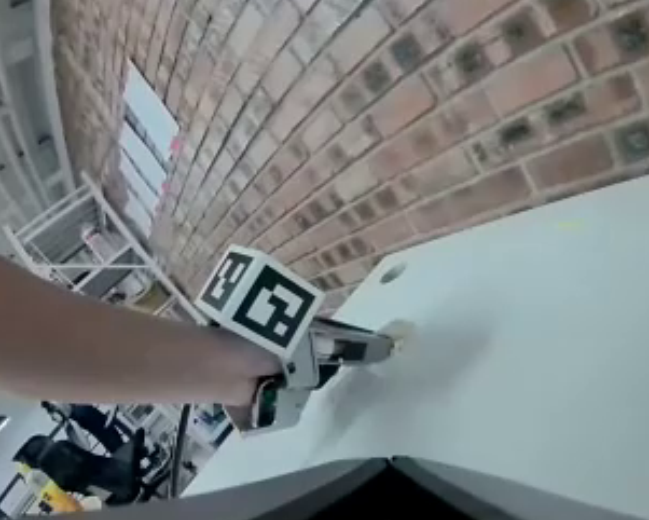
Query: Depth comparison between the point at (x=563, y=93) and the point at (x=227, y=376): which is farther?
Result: the point at (x=563, y=93)
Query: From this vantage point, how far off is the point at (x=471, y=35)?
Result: about 357 mm
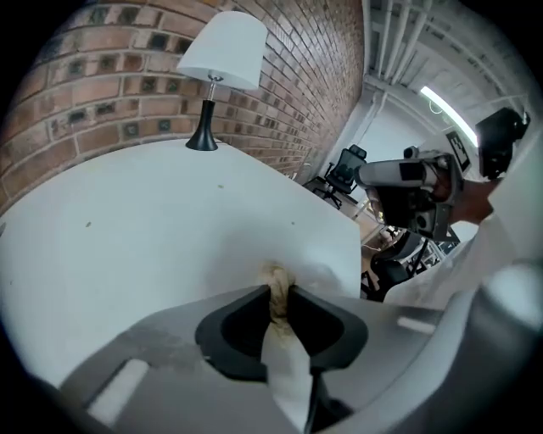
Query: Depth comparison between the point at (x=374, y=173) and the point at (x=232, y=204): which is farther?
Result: the point at (x=232, y=204)
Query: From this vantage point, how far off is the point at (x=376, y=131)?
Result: about 2003 mm
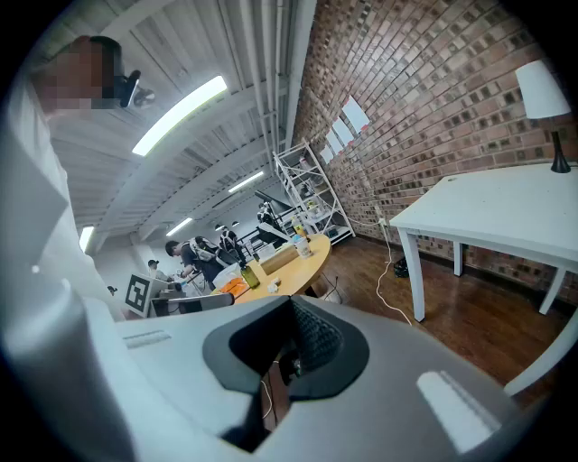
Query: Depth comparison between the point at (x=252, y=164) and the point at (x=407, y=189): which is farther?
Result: the point at (x=252, y=164)
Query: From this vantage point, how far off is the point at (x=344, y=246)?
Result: about 2275 mm
